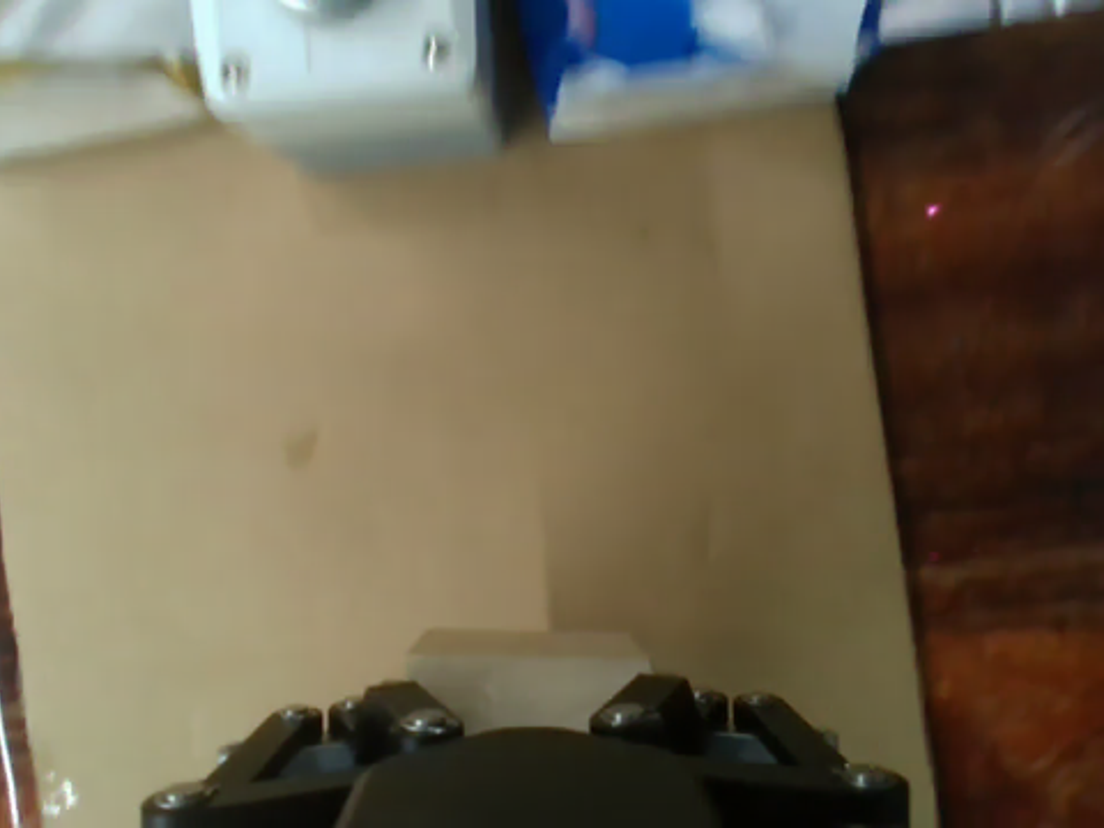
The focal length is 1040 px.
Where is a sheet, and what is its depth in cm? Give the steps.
Position in the image: (378, 392)
Edge pixels: (1, 503), (884, 466)
Size in the image = sqrt((884 - 1)^2 + (503 - 466)^2) = 884 px
True size: about 29.2 cm
Depth = focal length * true size / size in the image = 1040 * 29.2 / 884 = 34.4 cm
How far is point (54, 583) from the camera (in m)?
0.35
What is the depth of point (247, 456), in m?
0.34
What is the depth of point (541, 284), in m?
0.34
